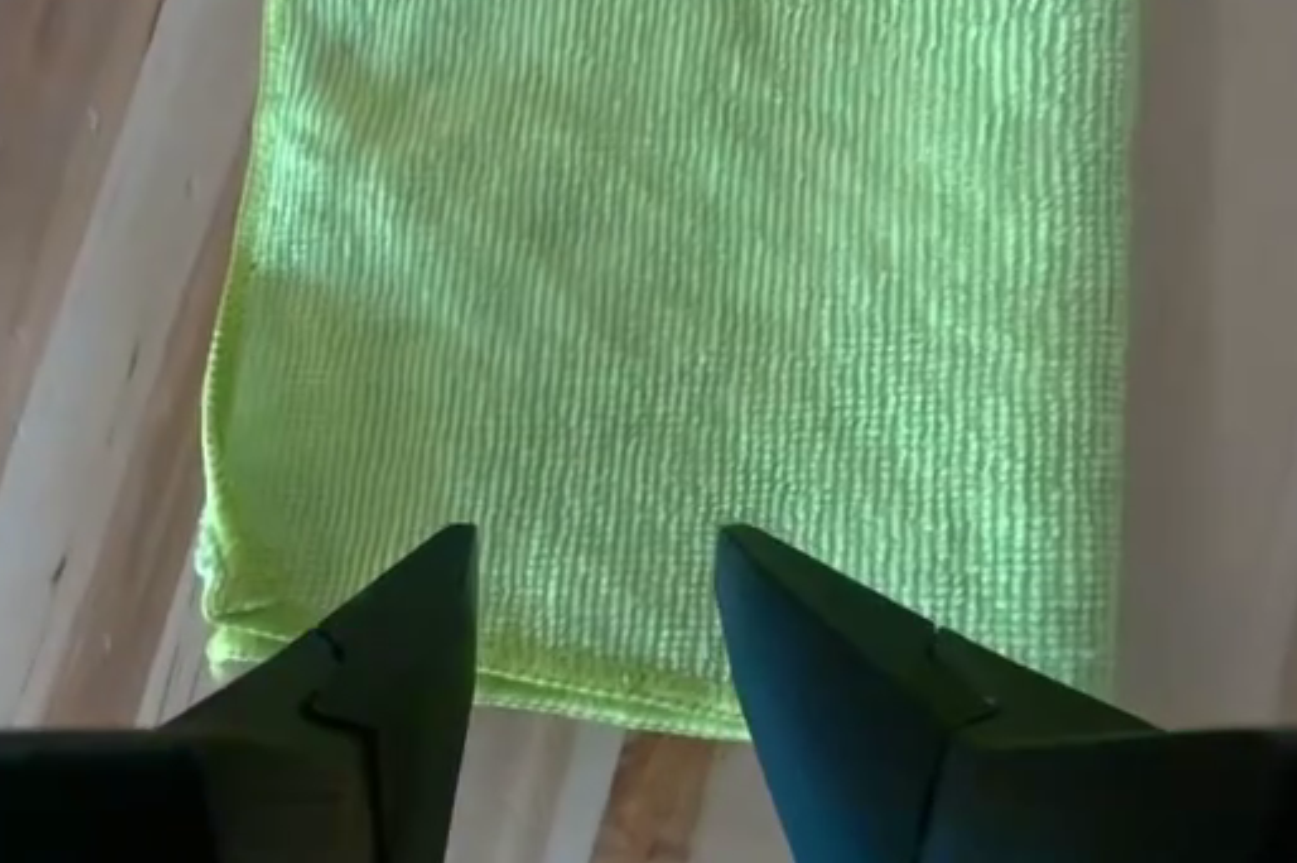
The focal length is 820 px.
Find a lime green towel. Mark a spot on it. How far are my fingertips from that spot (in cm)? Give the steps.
Where the fingertips would meet: pixel (611, 566), depth ≈ 11.0 cm
Lime green towel: pixel (735, 316), depth ≈ 14.4 cm
Ahead = object depth - fingertip depth = 14.4 - 11.0 = 3.4 cm
Right of the fingertips ≈ 2.5 cm
Down from the fingertips ≈ -3.8 cm
Total distance = sqrt(ahead^2 + right^2 + down^2) = sqrt(3.4^2 + 2.5^2 + (-3.8)^2) = 5.7 cm
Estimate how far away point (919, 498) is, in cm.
13.5
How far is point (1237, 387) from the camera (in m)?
0.132
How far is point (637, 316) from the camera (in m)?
0.146
